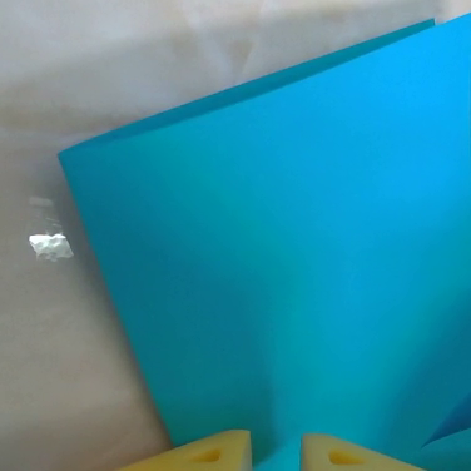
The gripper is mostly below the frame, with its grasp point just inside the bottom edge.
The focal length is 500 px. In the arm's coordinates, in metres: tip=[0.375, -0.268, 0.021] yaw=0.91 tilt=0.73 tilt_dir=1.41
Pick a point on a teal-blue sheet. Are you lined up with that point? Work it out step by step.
Teal-blue sheet: pixel (282, 223)
Going straight down, the gripper lands at: (263, 446)
Offset right in the image ≈ 0.003 m
Offset up in the image ≈ 0.043 m
Image right, in the arm's axes = (cos(yaw), sin(yaw)) = (cos(0.91), sin(0.91)) = (0.614, 0.790)
Image up, in the arm's axes = (-sin(yaw), cos(yaw)) = (-0.790, 0.614)
Move = offset right × image right + offset up × image up = 0.003 × (0.614, 0.790) + 0.043 × (-0.790, 0.614) = (-0.032, 0.029) m
New position = tip + move = (0.375, -0.268) + (-0.032, 0.029) = (0.343, -0.239) m
Length of the move = √((-0.032)² + 0.029²) = 0.043 m
Lined up (within 0.02 m)? 0.043 ≥ 0.02, so no
